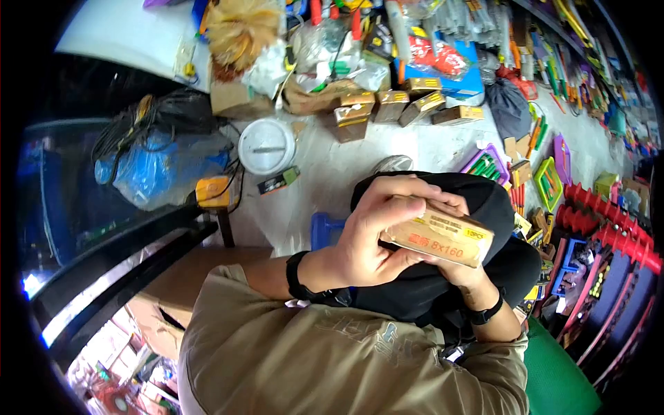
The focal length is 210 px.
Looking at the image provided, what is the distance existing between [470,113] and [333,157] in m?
0.504

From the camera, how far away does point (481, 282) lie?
249mm

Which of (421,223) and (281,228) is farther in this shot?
(281,228)

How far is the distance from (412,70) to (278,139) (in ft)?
1.612

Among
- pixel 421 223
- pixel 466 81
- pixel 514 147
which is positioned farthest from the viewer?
pixel 514 147

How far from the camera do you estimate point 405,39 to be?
0.471 m

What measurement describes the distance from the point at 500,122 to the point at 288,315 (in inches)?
41.39

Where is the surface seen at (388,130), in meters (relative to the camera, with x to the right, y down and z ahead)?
(0.169, -0.278, 0.755)

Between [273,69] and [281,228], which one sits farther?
[281,228]

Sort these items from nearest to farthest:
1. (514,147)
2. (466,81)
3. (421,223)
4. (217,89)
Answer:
1. (421,223)
2. (217,89)
3. (466,81)
4. (514,147)

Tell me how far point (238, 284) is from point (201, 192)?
58.7cm

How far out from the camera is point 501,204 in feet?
0.984

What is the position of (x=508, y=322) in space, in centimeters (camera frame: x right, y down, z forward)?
(29.2, 20.8, 24.7)

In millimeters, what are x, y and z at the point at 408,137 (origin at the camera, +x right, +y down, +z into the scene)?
(251, -258, 767)

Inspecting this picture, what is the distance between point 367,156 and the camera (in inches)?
30.34

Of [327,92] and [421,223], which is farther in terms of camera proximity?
[327,92]

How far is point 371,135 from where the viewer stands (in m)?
0.758

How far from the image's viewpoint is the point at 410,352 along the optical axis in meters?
0.258

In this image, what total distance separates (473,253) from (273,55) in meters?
0.619

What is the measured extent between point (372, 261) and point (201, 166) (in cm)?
57.5

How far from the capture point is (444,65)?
0.543 meters

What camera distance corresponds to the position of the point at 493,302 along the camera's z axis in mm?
257

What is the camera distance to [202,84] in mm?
559
